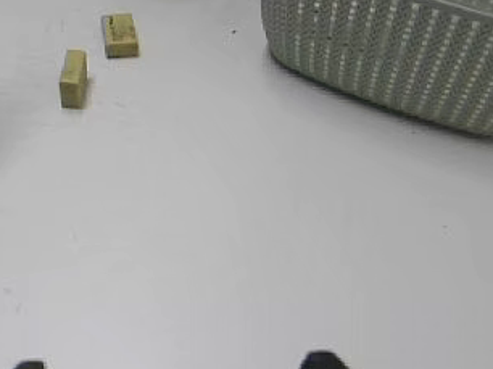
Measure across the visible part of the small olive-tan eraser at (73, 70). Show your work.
Physical size ≈ 3.5 cm
Edges: (73, 50), (73, 107)
Size in the image = 107 - 50 = 57 px
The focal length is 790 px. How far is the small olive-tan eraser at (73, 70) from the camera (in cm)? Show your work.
Depth = focal length * physical size / size in the image = 790 * 3.5 / 57 = 48.5 cm
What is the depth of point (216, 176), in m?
0.459
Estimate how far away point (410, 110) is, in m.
0.487
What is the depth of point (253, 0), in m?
0.568
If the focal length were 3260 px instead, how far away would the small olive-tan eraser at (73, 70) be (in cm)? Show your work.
Depth = focal length * physical size / size in the image = 3260 * 3.5 / 57 = 200.2 cm
